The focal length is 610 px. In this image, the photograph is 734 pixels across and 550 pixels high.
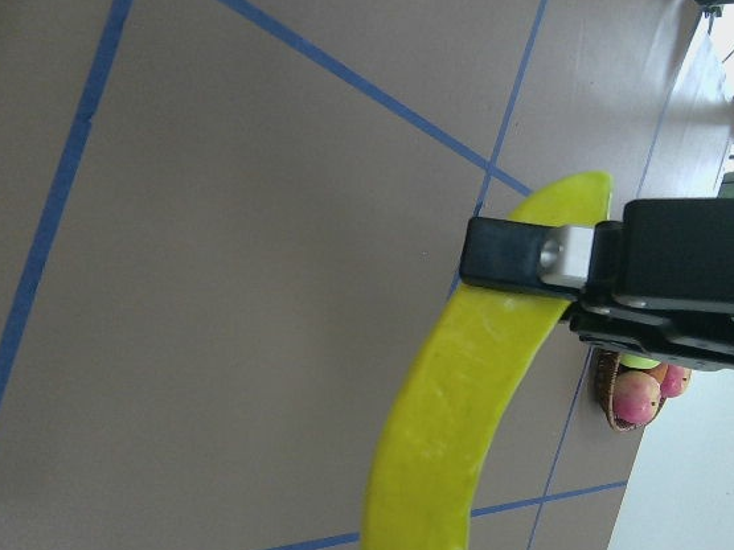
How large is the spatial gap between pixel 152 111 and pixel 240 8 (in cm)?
9.1

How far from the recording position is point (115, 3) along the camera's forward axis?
0.345 meters

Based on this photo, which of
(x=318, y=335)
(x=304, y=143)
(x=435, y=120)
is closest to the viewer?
(x=304, y=143)

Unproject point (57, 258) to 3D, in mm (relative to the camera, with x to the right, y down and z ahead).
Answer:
(-175, -9, 354)

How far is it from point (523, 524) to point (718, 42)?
90.0 centimetres

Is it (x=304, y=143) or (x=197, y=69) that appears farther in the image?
(x=304, y=143)

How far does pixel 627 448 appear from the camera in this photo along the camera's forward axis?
3.863 feet

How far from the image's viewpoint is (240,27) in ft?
1.315

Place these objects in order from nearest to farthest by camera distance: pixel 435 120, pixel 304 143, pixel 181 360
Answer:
pixel 181 360, pixel 304 143, pixel 435 120

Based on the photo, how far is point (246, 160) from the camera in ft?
1.402

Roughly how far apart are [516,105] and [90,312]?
46.9cm

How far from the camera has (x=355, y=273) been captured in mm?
528

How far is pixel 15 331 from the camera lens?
346mm

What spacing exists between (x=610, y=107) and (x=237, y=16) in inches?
22.66

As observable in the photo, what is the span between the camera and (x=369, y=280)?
21.44 inches

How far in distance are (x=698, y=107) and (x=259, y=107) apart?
35.46 inches

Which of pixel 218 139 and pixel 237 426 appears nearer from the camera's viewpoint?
pixel 218 139

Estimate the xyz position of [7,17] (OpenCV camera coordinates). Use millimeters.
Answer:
(-179, -128, 310)

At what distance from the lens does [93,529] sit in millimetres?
407

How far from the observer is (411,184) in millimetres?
556

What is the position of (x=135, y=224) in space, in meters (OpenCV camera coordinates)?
(-0.142, -0.031, 0.381)

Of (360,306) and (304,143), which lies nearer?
(304,143)

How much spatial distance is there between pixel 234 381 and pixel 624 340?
0.315 m
